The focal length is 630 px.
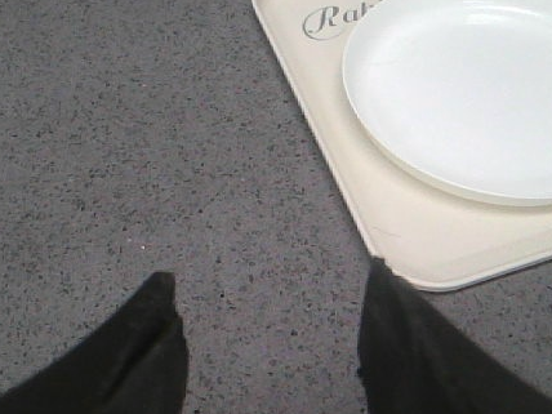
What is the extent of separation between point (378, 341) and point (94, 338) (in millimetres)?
50

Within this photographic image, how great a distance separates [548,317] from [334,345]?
0.101 metres

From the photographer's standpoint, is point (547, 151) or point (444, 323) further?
point (547, 151)

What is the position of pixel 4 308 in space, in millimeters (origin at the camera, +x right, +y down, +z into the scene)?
(-133, 50, 316)

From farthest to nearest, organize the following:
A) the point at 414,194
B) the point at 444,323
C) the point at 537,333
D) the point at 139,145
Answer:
the point at 139,145 → the point at 414,194 → the point at 537,333 → the point at 444,323

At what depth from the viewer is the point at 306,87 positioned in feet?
1.292

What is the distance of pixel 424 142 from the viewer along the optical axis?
1.188ft

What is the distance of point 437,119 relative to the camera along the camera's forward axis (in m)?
0.372

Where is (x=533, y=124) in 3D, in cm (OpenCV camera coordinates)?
(14.9, -4.8, 36.6)

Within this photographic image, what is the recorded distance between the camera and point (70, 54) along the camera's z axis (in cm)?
42.2

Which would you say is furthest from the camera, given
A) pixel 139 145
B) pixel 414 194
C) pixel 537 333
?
pixel 139 145

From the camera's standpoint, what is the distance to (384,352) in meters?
0.111

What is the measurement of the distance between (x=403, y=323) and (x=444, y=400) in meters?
0.020

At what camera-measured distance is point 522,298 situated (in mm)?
307

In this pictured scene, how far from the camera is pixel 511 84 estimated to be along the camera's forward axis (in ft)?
1.264

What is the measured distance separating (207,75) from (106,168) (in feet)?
0.302

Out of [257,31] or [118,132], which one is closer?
[118,132]

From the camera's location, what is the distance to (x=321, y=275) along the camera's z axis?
0.319 metres

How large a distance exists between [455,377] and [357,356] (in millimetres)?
207

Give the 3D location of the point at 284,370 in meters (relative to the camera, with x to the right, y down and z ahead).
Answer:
(0.004, 0.074, 0.291)

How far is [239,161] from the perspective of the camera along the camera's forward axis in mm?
363

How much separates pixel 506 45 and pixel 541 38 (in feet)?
0.080

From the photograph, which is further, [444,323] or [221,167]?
[221,167]
